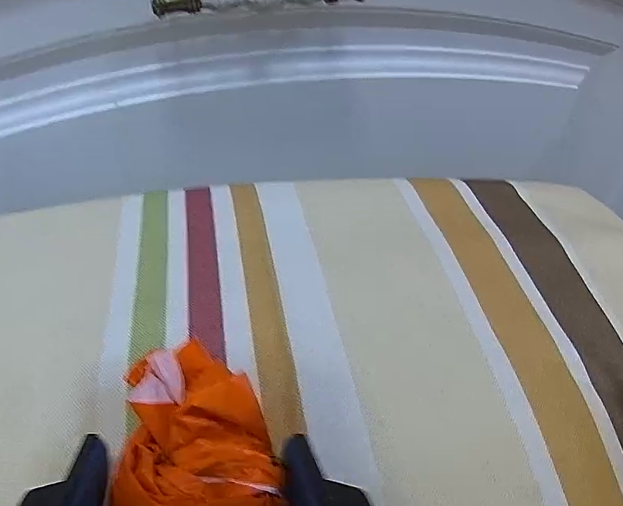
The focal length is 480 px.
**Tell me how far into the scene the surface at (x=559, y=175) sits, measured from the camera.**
about 0.433 m

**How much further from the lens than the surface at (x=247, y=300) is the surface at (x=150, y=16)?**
about 0.065 m

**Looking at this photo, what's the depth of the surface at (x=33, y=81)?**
about 0.234 m

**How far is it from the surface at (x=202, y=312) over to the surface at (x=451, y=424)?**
about 0.091 m

